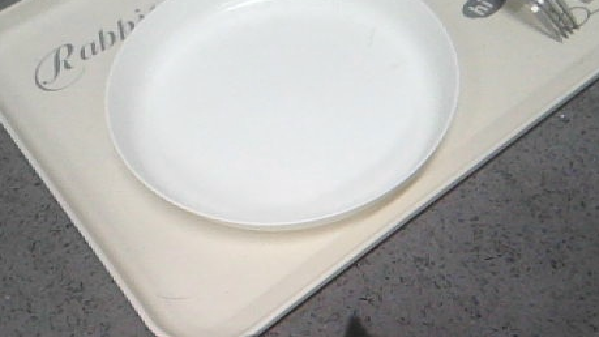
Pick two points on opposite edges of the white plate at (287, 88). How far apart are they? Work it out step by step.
True span ~ 18.1 cm
Edges: (107, 94), (457, 94)
Span in pixels = 457 - 107 = 350 px
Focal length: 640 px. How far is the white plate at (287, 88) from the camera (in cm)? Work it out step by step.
Distance from the camera = focal length * true span / span in pixels = 640 * 18.1 / 350 = 33.1 cm
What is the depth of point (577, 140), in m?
0.33
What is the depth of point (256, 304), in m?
0.29
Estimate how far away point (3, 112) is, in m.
0.35
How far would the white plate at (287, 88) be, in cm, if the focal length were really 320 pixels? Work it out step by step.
Distance from the camera = focal length * true span / span in pixels = 320 * 18.1 / 350 = 16.5 cm
